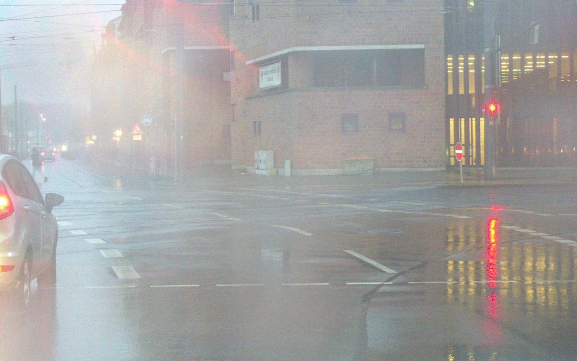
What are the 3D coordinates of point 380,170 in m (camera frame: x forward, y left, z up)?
(65.15, -4.59, 0.49)

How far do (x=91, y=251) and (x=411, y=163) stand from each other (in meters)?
56.0

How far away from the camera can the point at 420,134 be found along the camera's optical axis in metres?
66.4

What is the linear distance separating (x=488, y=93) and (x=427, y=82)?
3759 mm

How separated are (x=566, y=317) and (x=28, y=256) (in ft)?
109

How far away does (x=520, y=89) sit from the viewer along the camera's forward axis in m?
64.9

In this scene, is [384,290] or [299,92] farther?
[299,92]

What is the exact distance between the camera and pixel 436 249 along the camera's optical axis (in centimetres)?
6635

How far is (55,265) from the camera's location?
11065 millimetres

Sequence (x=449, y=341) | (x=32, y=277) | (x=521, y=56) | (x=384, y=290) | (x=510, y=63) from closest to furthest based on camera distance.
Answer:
(x=449, y=341) → (x=32, y=277) → (x=384, y=290) → (x=510, y=63) → (x=521, y=56)

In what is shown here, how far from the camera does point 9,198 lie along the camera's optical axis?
11040mm

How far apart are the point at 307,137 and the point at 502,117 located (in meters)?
12.0

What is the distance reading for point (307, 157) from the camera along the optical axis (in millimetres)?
66794

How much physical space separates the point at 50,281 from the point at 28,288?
25 cm

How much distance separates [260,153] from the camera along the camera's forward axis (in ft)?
257

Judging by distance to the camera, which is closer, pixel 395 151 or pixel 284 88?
pixel 395 151

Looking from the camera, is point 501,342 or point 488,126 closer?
point 501,342

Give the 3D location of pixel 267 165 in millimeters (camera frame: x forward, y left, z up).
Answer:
(73782, 1201, 829)

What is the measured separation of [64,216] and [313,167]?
184 ft

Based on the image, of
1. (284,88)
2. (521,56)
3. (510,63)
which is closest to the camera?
(510,63)

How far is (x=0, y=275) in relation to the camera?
10.8 m

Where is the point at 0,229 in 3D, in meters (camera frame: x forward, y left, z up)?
(10.94, 2.41, -0.40)

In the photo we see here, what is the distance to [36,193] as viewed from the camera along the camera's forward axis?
35.9 feet
